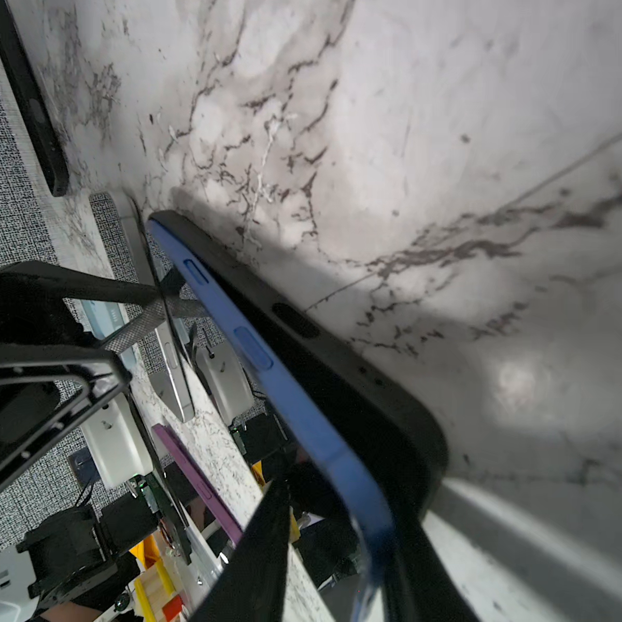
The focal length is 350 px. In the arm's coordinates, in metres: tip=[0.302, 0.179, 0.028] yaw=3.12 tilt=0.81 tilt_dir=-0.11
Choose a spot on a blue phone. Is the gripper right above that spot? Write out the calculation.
Blue phone: at (336, 461)
Where the gripper would land: (373, 459)
Gap right in the picture ≈ 0.010 m, after correcting for the viewing angle (in raw pixels, the point is left of the landing spot)
Gap up in the picture ≈ 0.027 m
Picture right, in the arm's axes = (cos(yaw), sin(yaw)) = (cos(3.12), sin(3.12)) = (-1.000, 0.022)
Picture up, in the arm's axes = (-sin(yaw), cos(yaw)) = (-0.022, -1.000)
Move = gap right · picture right + gap up · picture up = 0.010 · (-1.000, 0.022) + 0.027 · (-0.022, -1.000) = (-0.011, -0.027) m
New position = tip + move = (0.302, 0.179) + (-0.011, -0.027) = (0.291, 0.152) m
Distance to move = √((-0.011)² + (-0.027)²) = 0.029 m
Lined up (within 0.02 m)? 0.029 ≥ 0.02, so no
